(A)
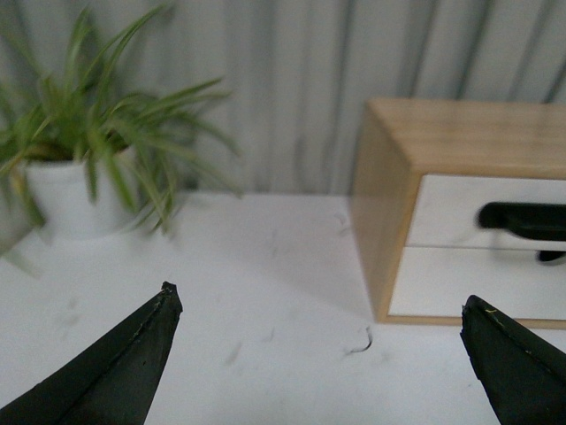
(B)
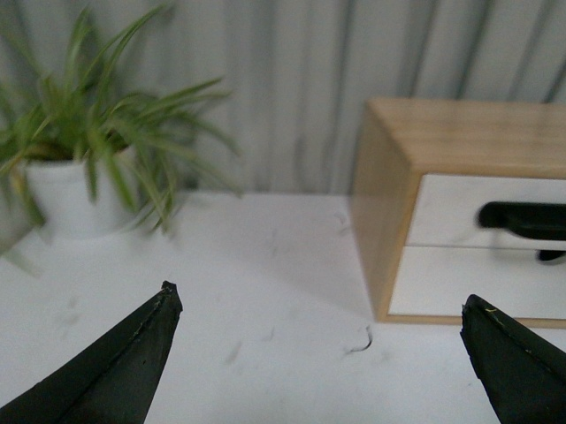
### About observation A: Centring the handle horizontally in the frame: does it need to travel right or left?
left

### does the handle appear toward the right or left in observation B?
right

